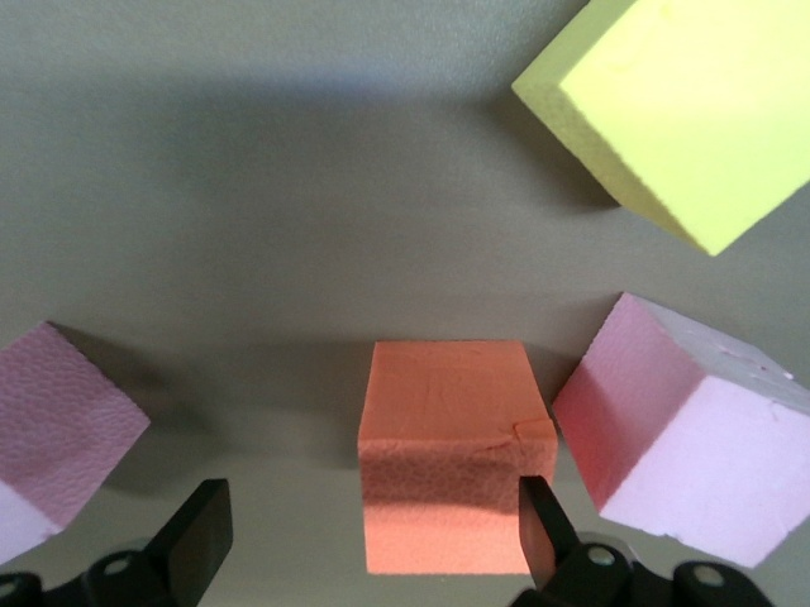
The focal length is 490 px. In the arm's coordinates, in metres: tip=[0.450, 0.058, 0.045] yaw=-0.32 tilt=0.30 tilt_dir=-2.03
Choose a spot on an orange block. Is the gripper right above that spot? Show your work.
Orange block: at (457, 424)
Spot straight below the gripper: (375, 483)
Offset right in the image ≈ 0.027 m
Offset up in the image ≈ 0.025 m
Image right, in the arm's axes = (cos(yaw), sin(yaw)) = (cos(-0.32), sin(-0.32)) = (0.949, -0.315)
Image up, in the arm's axes = (-sin(yaw), cos(yaw)) = (0.315, 0.949)
Move = offset right × image right + offset up × image up = 0.027 × (0.949, -0.315) + 0.025 × (0.315, 0.949) = (0.033, 0.015) m
Target = tip + move = (0.450, 0.058) + (0.033, 0.015) = (0.483, 0.073) m
Distance to move = √(0.033² + 0.015²) = 0.036 m
Lined up (within 0.02 m)? 0.036 ≥ 0.02, so no
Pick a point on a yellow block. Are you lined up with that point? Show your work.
Yellow block: at (679, 98)
Spot straight below the gripper: (375, 483)
Offset right in the image ≈ 0.072 m
Offset up in the image ≈ 0.119 m
Image right, in the arm's axes = (cos(yaw), sin(yaw)) = (cos(-0.32), sin(-0.32)) = (0.949, -0.315)
Image up, in the arm's axes = (-sin(yaw), cos(yaw)) = (0.315, 0.949)
Move = offset right × image right + offset up × image up = 0.072 × (0.949, -0.315) + 0.119 × (0.315, 0.949) = (0.106, 0.090) m
Target = tip + move = (0.450, 0.058) + (0.106, 0.090) = (0.556, 0.148) m
Distance to move = √(0.106² + 0.090²) = 0.139 m
Lined up (within 0.02 m)? 0.139 ≥ 0.02, so no
